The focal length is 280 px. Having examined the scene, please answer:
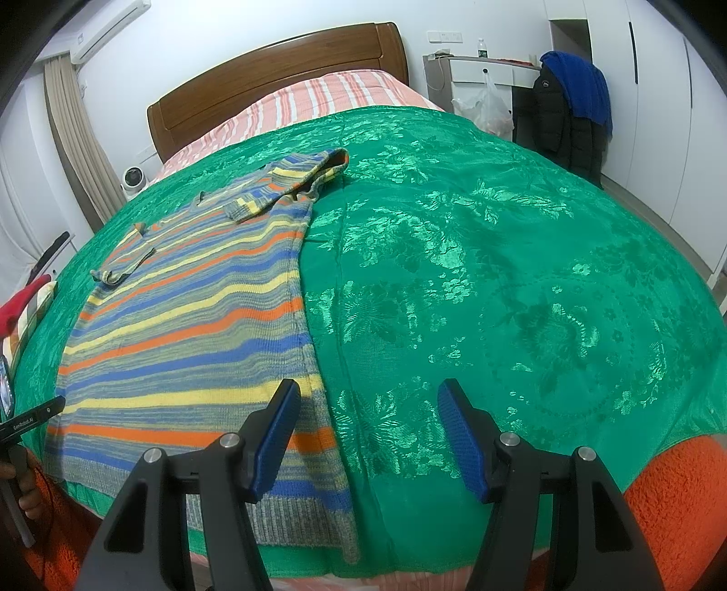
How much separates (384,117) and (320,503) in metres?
0.782

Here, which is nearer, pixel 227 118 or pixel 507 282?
pixel 507 282

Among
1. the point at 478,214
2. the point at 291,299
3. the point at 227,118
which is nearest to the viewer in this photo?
the point at 291,299

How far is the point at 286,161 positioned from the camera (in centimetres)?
36.0

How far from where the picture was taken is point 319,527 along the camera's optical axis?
3.65 inches

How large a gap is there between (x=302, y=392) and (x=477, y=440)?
0.282 ft

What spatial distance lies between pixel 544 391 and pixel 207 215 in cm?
44.3

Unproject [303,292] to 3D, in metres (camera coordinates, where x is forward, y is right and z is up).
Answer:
(0.179, -0.042, 0.012)

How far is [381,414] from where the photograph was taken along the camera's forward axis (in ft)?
0.405

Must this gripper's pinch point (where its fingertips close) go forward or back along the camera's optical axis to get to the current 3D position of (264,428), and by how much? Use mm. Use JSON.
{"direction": "back", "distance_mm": 48}

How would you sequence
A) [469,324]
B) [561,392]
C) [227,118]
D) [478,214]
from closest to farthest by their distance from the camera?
[561,392] < [469,324] < [478,214] < [227,118]

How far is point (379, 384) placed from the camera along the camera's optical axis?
0.435ft

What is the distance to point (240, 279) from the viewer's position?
7.63 inches

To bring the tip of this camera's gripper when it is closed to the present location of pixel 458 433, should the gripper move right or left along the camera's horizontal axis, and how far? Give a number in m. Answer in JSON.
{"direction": "right", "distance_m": 0.031}

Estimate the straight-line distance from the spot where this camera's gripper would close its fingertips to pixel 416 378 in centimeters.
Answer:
2.3

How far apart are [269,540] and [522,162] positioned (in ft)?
1.363

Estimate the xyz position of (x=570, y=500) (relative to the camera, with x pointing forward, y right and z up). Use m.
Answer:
(0.049, 0.056, -0.053)

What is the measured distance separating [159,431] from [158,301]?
13.5 centimetres

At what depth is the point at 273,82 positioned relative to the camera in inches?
48.49

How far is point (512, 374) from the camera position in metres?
0.120

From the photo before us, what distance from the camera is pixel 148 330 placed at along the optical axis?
0.606 feet

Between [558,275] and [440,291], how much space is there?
0.084 m

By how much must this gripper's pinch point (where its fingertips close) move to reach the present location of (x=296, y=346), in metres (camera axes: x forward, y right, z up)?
(0.018, -0.040, 0.018)

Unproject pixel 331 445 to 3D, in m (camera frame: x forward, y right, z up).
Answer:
(0.114, -0.016, -0.059)

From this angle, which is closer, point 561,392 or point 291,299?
point 561,392

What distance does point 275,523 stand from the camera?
9.3 centimetres

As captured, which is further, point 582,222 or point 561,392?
point 582,222
